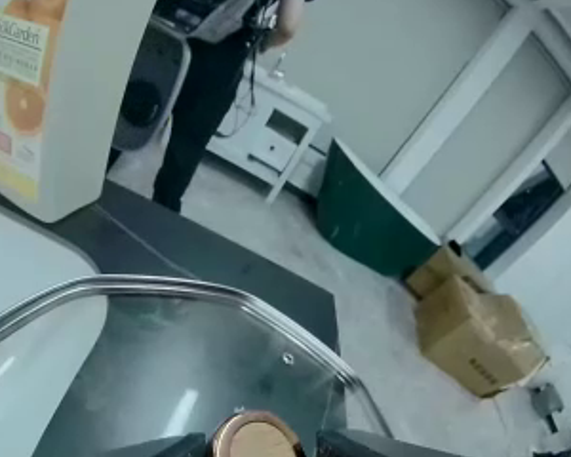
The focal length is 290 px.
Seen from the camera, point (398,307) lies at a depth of 2240 mm.
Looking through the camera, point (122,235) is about 217 mm away.
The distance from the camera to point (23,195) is 168 mm.
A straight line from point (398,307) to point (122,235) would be 2370 mm long.
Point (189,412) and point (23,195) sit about 196 mm from each other.
